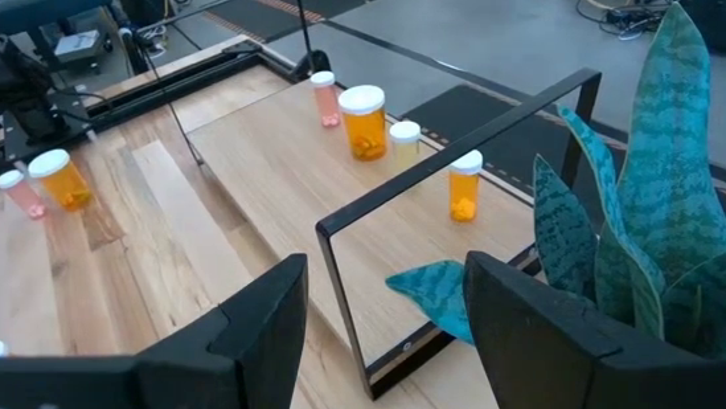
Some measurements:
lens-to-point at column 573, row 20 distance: 109.1 inches
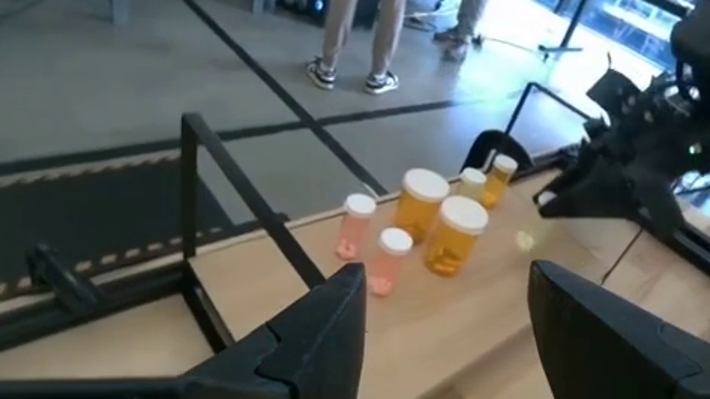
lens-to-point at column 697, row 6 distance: 13.8 inches
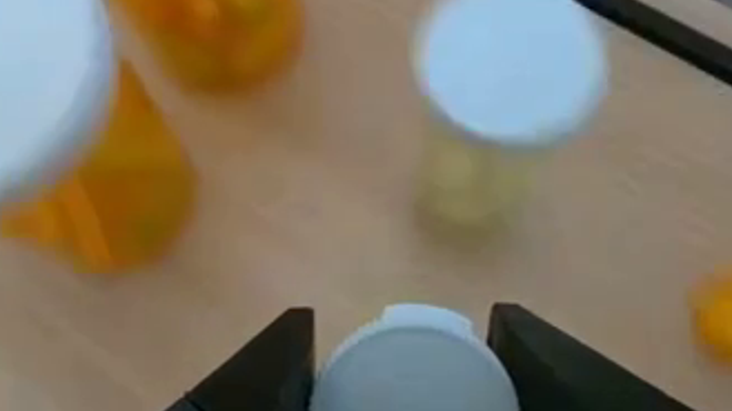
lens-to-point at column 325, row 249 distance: 6.3 inches
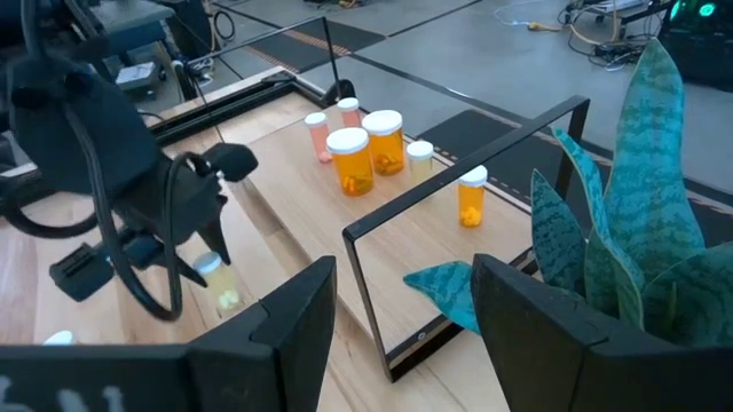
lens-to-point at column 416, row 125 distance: 91.1 inches
